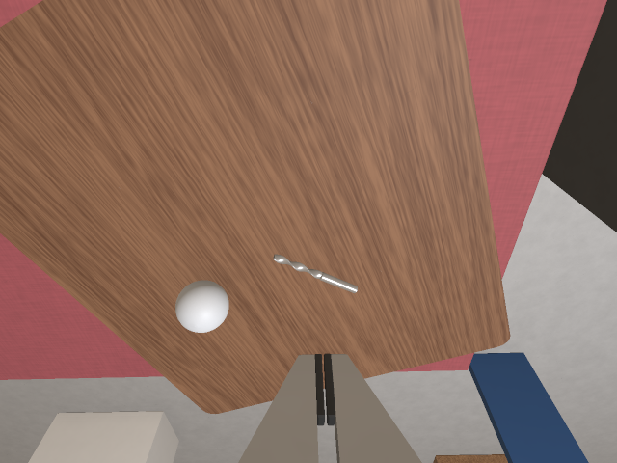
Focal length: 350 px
Is the spot at x=2, y=394 farther from the camera than the spot at x=519, y=88, or is it the other way around? Tell me briefly. Answer: The spot at x=2, y=394.
Is the spot at x=388, y=40 farther from the camera than the ball at x=201, y=306, or is it the other way around? Tell me briefly. Answer: The ball at x=201, y=306.
Is the spot at x=428, y=434 farther from the camera than the spot at x=24, y=254, or is it the other way around? Tell me briefly. Answer: The spot at x=428, y=434.
For this image, determine the depth of the spot at x=283, y=149. Measure in centimetres. Tell me briefly. Answer: Close to 23 centimetres.
Length of the straight line joining the spot at x=24, y=254 and the ball at x=201, y=306? Measure in centimetres. Tell me briefly. Answer: Best guess: 16 centimetres.
Estimate depth: the spot at x=226, y=108. Measure in centimetres. Answer in a sentence. Answer: I'd say 22 centimetres.
Could you tell me how far apart the spot at x=283, y=149 and the spot at x=428, y=434 really are? Measure in centimetres. Tell me briefly. Answer: Estimated: 220 centimetres.
